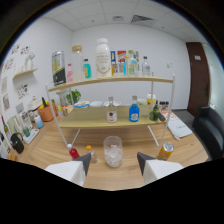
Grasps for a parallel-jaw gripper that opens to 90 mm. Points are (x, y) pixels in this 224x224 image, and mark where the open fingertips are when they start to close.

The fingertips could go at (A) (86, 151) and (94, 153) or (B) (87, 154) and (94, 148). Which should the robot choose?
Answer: A

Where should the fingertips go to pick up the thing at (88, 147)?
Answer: [[86, 151], [94, 152]]

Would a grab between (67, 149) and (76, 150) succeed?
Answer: Yes

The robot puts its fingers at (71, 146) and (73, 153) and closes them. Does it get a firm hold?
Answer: No

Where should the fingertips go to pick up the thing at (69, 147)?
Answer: [[68, 149], [75, 150]]

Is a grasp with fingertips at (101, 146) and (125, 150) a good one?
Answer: Yes

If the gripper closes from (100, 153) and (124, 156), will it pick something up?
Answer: No

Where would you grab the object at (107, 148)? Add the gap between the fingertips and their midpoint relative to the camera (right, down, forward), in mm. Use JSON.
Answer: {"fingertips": [[101, 148], [125, 146]], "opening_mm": 85, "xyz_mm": [4, 123, 288]}

